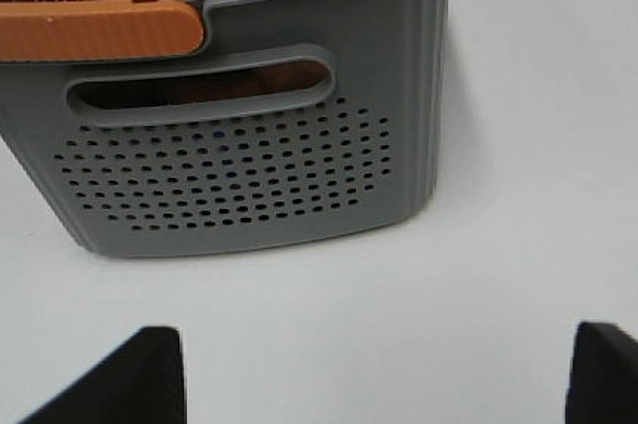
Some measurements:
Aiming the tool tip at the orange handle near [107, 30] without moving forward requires 10.6 cm left and 2.4 cm up.
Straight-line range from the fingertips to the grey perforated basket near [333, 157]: 27.3 cm.
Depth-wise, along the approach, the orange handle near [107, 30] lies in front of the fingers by 20.5 cm.
